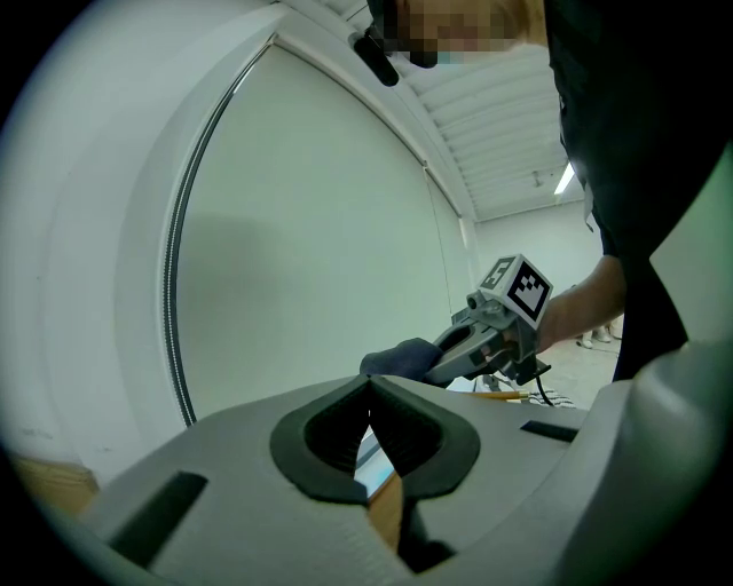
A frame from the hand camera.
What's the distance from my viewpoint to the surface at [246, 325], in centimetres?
approx. 33.7 cm
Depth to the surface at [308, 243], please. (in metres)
approx. 0.492 m
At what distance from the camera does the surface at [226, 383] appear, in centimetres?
approx. 27.9 cm
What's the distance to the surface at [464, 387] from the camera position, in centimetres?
approx. 114.7 cm
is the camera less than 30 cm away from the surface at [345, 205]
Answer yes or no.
no
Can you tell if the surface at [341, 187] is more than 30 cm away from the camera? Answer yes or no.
yes
